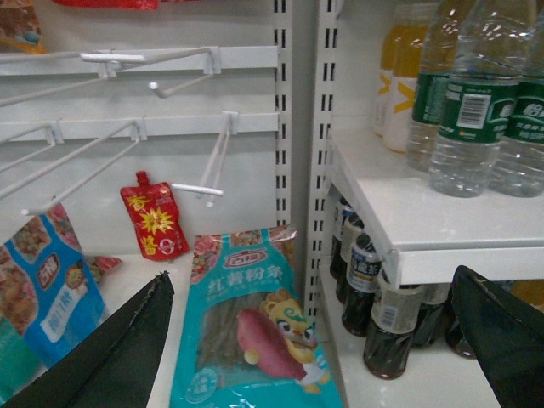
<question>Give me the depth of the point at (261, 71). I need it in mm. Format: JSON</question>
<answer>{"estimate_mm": 539}</answer>
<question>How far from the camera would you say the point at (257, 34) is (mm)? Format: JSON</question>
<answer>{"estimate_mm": 513}</answer>
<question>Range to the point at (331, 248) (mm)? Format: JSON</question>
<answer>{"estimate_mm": 727}</answer>
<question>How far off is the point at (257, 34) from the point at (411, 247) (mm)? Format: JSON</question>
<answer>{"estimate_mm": 401}</answer>
